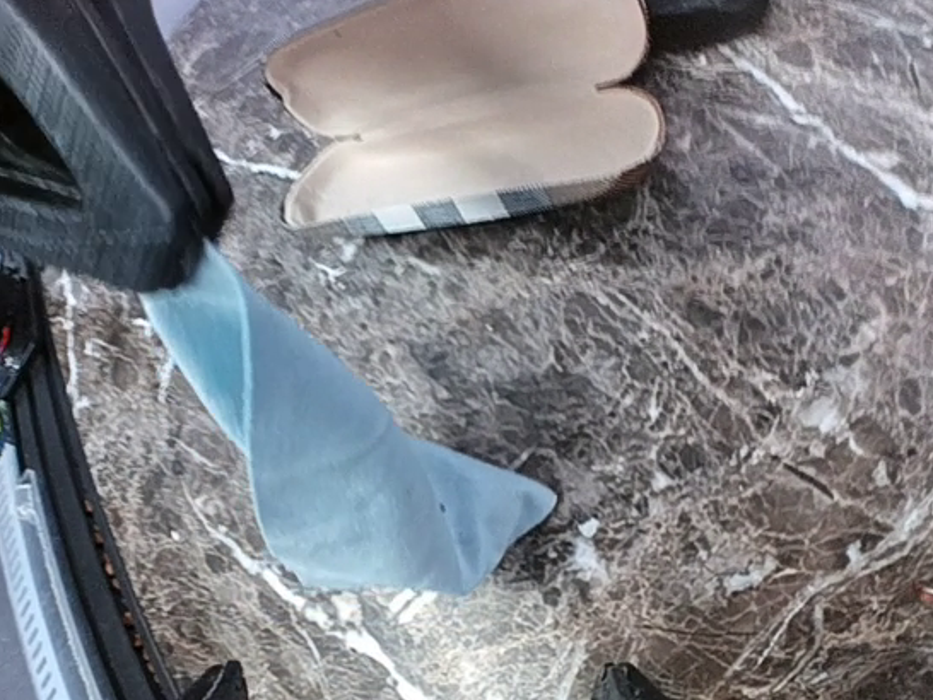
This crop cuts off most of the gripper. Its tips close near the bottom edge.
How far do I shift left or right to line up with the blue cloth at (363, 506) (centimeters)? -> About 1.1 centimetres left, I think.
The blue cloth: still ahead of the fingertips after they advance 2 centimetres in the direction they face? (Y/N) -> Y.
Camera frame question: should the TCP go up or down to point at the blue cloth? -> Up from the camera's view.
